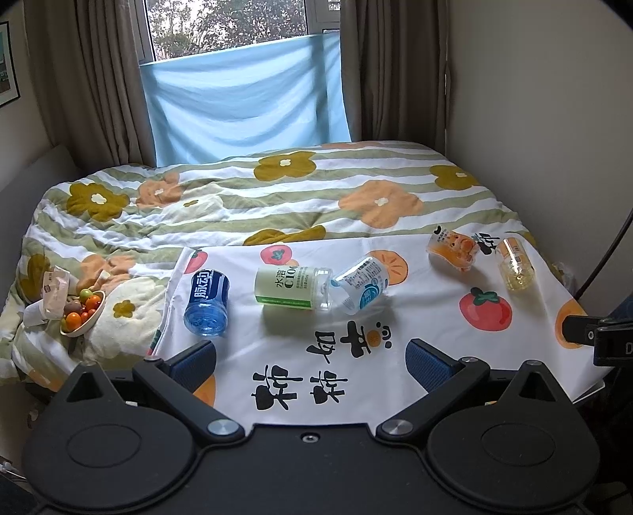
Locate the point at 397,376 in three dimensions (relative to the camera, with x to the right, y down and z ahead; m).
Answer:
(0.112, 0.131, 0.352)

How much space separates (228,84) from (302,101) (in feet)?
1.389

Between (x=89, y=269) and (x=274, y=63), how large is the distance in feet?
4.326

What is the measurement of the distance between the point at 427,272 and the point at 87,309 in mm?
912

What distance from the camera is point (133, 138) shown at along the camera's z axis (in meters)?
1.287

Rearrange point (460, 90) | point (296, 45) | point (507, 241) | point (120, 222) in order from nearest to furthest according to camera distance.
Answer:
point (507, 241) < point (120, 222) < point (460, 90) < point (296, 45)

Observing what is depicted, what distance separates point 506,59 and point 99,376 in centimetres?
138.0

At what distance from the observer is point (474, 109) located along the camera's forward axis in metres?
1.067

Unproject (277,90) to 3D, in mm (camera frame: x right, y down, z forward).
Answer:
(-178, -1001, 1369)

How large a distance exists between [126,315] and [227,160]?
2.909 ft

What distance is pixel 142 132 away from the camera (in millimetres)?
1306

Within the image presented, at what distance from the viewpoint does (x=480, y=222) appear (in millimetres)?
774

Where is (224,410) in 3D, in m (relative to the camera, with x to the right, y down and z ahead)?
(-0.109, 0.172, 0.335)

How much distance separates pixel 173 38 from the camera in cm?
106.2

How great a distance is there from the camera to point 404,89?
1.258 meters

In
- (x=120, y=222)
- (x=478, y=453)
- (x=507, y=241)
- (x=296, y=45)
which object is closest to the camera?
(x=478, y=453)

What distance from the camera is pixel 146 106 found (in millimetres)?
1239

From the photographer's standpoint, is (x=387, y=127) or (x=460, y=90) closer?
(x=460, y=90)

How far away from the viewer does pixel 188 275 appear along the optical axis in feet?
1.690

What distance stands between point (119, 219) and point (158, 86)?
0.820m

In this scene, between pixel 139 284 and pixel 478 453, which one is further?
pixel 139 284

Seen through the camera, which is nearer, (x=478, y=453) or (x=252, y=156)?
(x=478, y=453)

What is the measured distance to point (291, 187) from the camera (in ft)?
3.517
